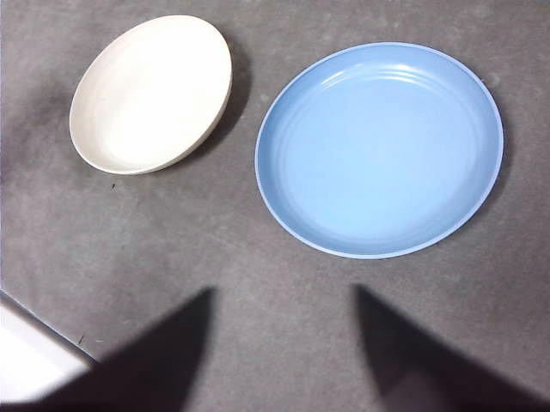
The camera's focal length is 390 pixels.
The left/right displacement of the blue plate seen at (378, 148) relative to the tool tip is 85 mm right.
For the fingertips to be even with the blue plate seen at (378, 148), the arm must advance 232 mm.
